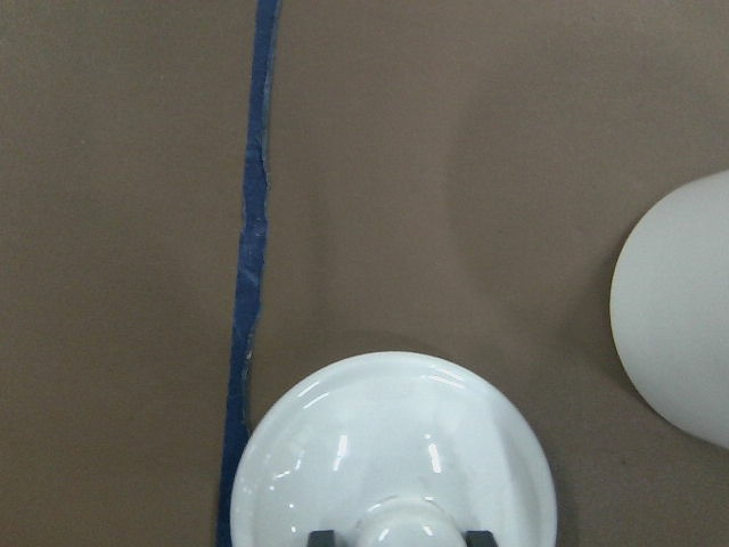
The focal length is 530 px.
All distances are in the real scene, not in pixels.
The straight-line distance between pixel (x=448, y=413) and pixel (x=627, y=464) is 76 mm.
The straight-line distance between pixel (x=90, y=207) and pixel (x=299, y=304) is 81 mm.
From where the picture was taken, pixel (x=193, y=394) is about 186 mm away.
